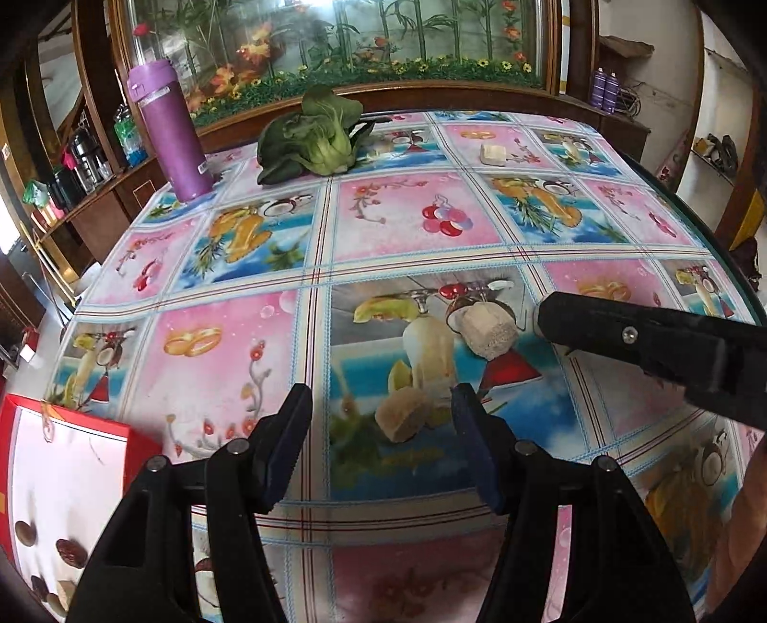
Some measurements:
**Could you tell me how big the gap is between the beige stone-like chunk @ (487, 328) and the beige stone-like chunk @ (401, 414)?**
around 29 mm

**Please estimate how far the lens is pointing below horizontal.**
around 51 deg

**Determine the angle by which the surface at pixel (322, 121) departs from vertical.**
around 30 deg

